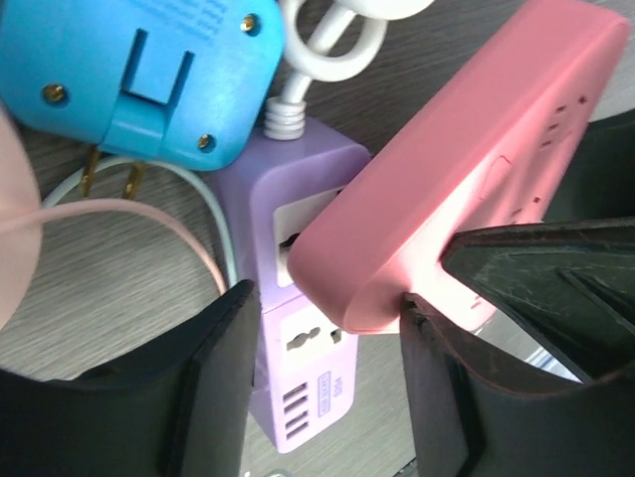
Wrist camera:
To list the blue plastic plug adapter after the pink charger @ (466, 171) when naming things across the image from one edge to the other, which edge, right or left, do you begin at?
right
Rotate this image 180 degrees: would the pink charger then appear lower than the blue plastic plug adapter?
no
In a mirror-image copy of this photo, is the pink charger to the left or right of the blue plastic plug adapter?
left
